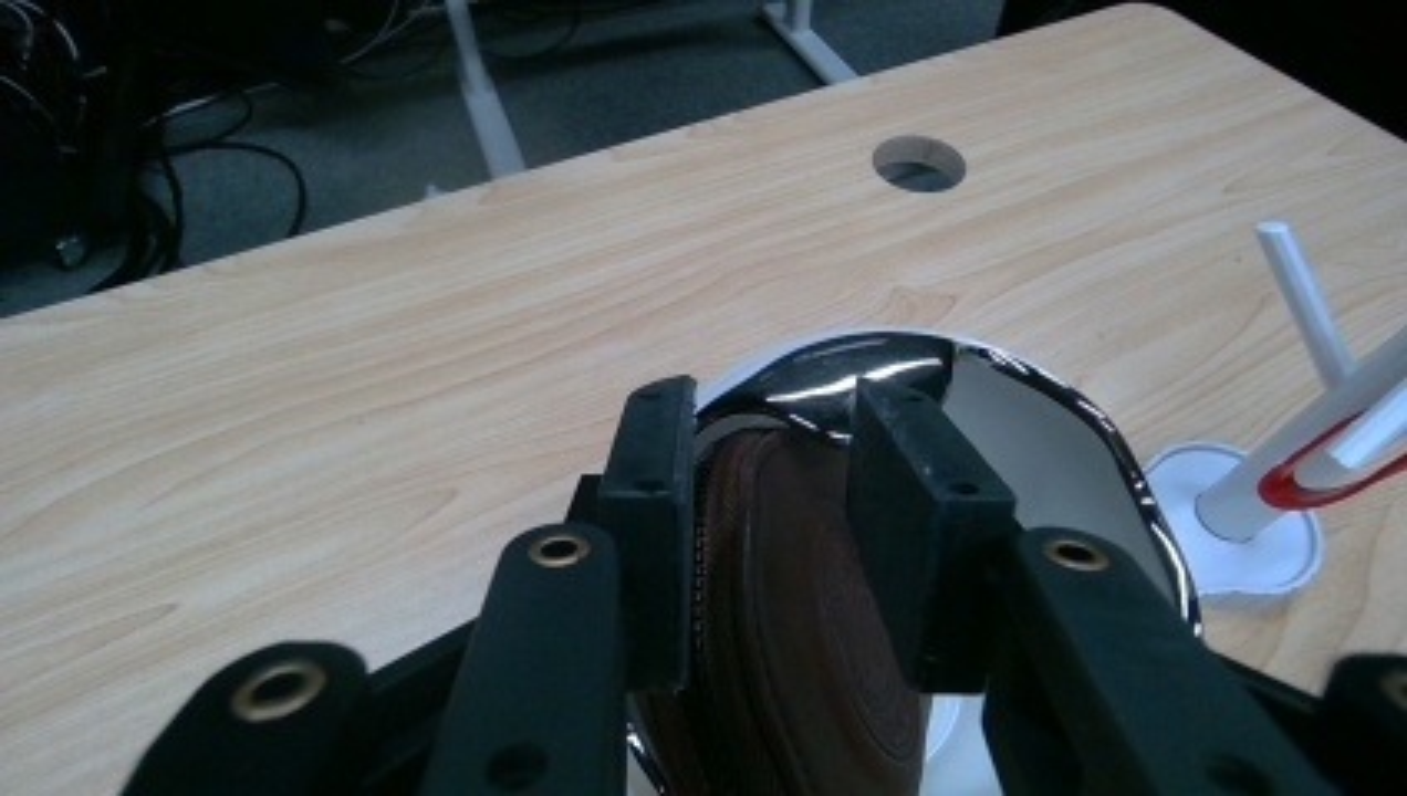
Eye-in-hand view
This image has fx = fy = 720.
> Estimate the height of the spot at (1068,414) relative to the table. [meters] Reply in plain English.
Its height is 0.102 metres.
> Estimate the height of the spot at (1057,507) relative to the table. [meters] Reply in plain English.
Its height is 0.074 metres.
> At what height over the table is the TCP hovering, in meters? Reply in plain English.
The tips are 0.144 metres up.
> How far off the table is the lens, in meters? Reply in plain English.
It's 0.239 metres up.
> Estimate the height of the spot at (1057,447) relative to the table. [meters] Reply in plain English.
Its height is 0.090 metres.
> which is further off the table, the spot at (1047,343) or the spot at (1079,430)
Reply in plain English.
The spot at (1079,430) is higher.
